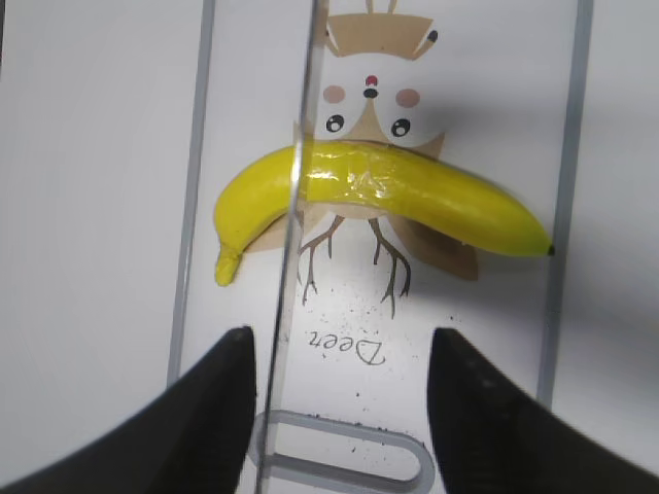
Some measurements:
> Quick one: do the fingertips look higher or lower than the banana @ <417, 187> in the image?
lower
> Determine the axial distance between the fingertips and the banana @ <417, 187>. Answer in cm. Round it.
14
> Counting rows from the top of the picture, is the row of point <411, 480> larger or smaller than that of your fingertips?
larger
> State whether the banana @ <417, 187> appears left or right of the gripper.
right
